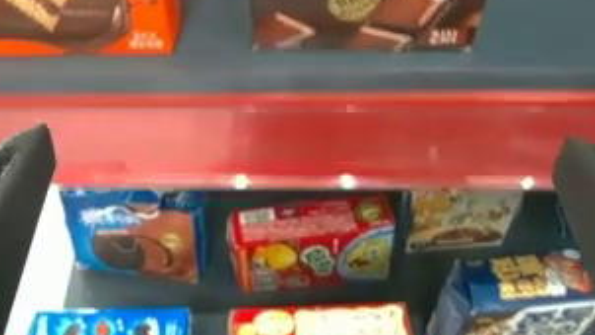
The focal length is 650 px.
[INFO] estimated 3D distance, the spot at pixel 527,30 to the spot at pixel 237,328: 35 centimeters
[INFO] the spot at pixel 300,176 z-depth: 26 centimeters
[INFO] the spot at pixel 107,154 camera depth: 26 centimeters
